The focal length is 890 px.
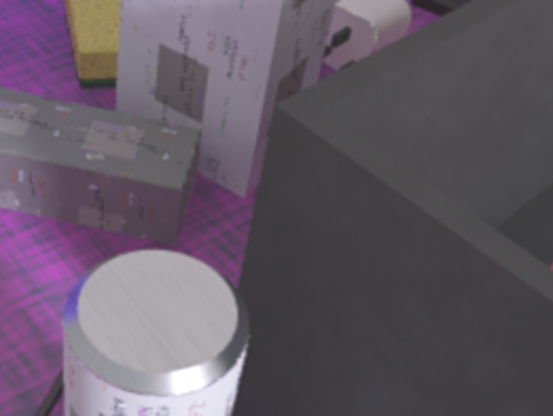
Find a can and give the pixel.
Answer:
(147,408)

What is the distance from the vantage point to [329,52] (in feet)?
1.901

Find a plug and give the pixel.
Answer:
[365,26]

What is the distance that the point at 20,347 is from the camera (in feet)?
1.281

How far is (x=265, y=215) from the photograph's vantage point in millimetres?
290

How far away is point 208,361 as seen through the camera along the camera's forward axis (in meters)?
0.238

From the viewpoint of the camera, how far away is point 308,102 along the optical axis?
26.8 centimetres
